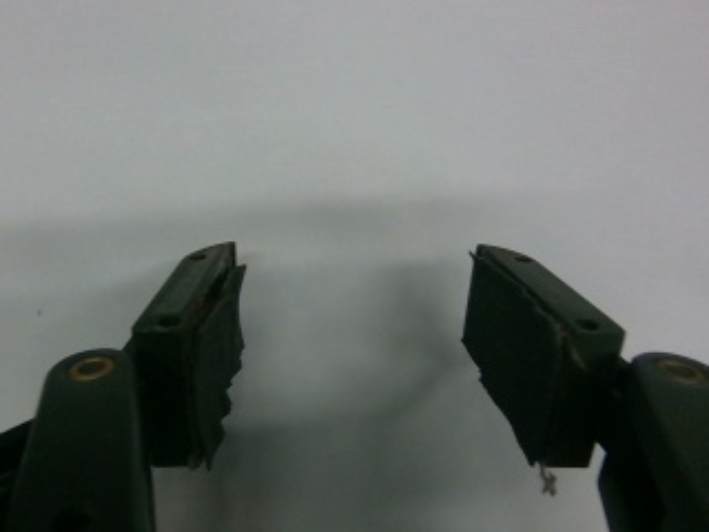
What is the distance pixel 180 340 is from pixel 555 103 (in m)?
0.162

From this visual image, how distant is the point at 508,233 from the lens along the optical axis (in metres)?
0.158

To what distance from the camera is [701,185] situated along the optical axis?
177 mm

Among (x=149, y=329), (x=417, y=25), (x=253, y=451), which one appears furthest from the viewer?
(x=417, y=25)

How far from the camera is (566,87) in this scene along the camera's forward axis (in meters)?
0.183

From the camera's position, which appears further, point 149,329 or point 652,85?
point 652,85

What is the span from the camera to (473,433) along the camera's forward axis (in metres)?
0.133

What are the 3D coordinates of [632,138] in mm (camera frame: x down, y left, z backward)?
(-45, -98, -179)

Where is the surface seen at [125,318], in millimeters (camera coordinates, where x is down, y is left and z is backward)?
(14, 63, -126)

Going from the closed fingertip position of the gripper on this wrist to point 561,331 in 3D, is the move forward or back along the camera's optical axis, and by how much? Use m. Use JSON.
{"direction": "back", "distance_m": 0.035}

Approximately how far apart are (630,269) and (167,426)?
14.7cm

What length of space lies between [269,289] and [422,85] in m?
0.093

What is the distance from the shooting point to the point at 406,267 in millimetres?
148

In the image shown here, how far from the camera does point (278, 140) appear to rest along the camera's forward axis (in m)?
0.156

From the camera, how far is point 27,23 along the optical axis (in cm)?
15.7

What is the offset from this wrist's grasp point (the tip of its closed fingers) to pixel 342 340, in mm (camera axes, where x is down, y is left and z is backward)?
(15, 3, -24)

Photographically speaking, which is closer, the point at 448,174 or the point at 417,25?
the point at 448,174

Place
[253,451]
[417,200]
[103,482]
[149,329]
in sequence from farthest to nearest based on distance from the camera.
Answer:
[417,200] → [253,451] → [149,329] → [103,482]

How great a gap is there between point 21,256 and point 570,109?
188 millimetres

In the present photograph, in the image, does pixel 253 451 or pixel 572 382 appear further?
pixel 253 451

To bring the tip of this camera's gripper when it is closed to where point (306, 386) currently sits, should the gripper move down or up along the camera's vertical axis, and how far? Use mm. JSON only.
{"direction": "down", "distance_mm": 27}

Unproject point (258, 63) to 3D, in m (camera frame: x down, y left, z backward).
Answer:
(-0.071, 0.034, -0.166)

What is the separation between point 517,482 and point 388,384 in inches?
1.68

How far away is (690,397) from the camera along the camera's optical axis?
0.219ft

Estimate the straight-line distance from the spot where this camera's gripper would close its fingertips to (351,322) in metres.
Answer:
0.028

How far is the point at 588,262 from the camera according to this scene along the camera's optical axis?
0.159m

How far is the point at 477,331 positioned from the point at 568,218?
3.11 inches
